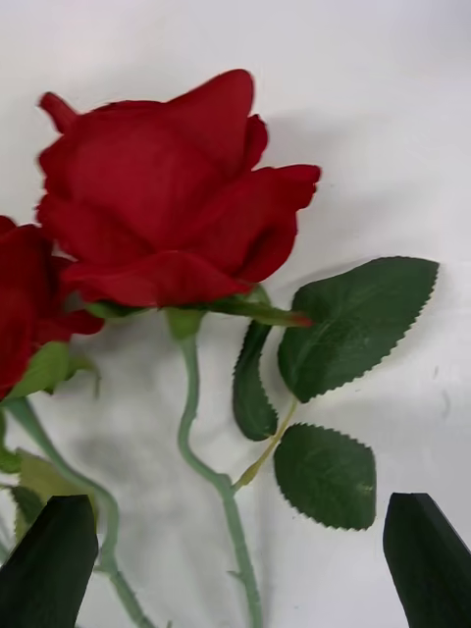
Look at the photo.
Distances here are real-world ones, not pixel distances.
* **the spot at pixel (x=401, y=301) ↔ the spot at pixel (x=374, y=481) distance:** 8.0 centimetres
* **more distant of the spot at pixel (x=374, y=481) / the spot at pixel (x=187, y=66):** the spot at pixel (x=374, y=481)
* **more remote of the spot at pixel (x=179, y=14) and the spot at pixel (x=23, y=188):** the spot at pixel (x=23, y=188)
